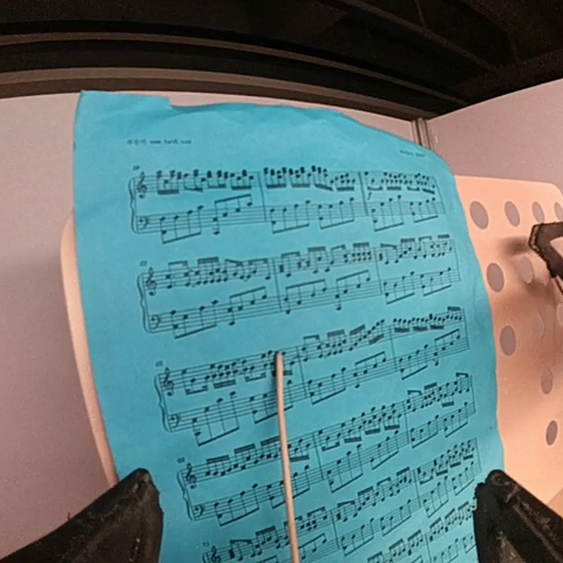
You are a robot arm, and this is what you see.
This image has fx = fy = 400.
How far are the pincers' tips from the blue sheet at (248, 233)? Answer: Roughly 10.9 centimeters.
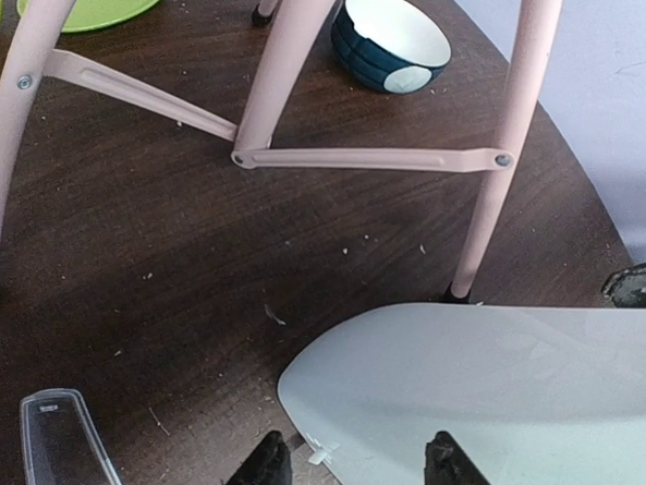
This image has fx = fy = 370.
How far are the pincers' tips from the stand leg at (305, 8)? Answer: Roughly 14.9 centimeters.
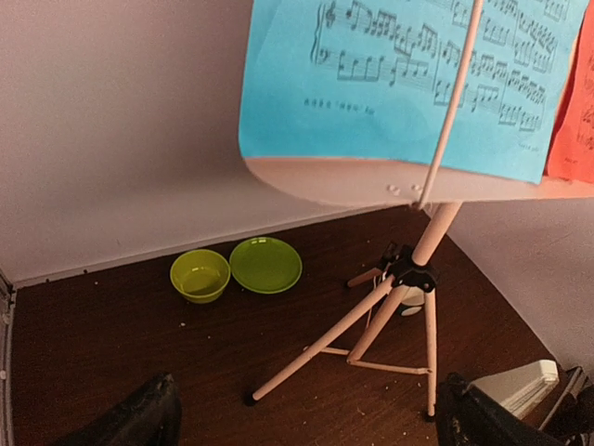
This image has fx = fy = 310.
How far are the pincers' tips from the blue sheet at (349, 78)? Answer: Roughly 11.4 centimeters.
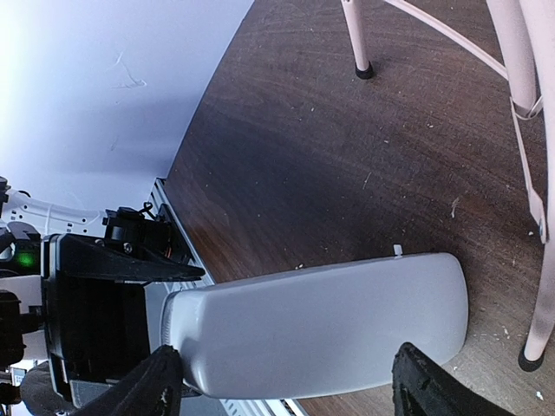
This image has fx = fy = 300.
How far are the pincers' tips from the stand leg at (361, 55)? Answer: Roughly 26.2 centimeters.
